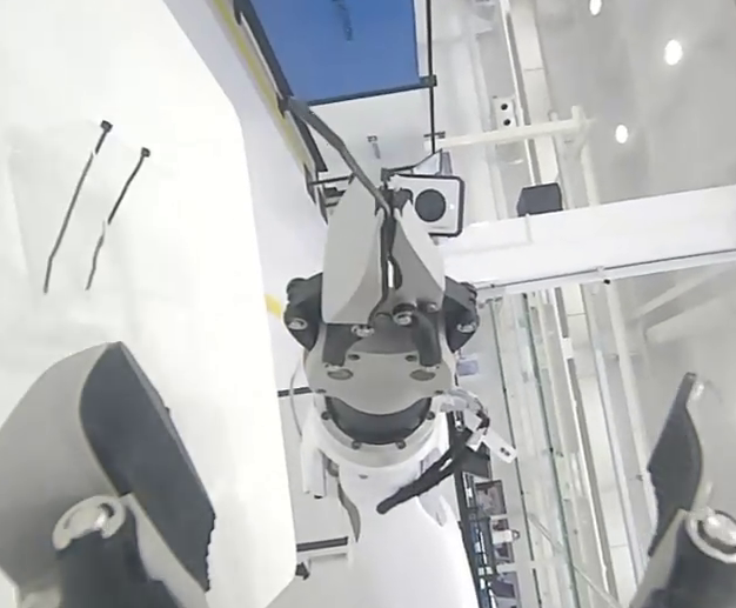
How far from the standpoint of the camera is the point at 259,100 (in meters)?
3.030

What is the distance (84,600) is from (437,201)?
0.261m

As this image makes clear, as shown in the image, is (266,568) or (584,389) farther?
(584,389)

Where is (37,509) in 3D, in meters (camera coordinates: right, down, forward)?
(-0.054, 0.034, 0.088)

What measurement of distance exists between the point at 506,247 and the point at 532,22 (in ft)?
10.404

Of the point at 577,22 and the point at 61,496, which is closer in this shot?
the point at 61,496

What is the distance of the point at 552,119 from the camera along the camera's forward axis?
5.093 meters

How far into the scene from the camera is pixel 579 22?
4935 millimetres

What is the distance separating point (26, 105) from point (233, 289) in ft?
0.994

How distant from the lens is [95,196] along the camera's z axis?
39.2cm

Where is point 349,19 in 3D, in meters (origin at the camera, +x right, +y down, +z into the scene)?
(-0.078, -1.376, 2.737)

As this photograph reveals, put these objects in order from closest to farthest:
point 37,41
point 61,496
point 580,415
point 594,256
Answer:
point 61,496 < point 37,41 < point 594,256 < point 580,415

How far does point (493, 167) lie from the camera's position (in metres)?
4.954

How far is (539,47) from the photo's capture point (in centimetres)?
519.0

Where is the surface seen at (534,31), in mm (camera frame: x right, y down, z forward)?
(1608, -2595, 5215)

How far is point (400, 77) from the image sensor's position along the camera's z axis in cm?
310.7

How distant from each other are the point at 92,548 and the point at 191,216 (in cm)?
49.4

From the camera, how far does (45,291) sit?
31.8 cm

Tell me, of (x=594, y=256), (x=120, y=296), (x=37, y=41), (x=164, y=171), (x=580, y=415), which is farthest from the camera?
(x=580, y=415)

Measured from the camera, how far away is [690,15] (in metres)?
3.604

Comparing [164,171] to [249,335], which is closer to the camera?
[164,171]

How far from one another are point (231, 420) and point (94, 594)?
493 millimetres

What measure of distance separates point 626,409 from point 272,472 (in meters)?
4.849
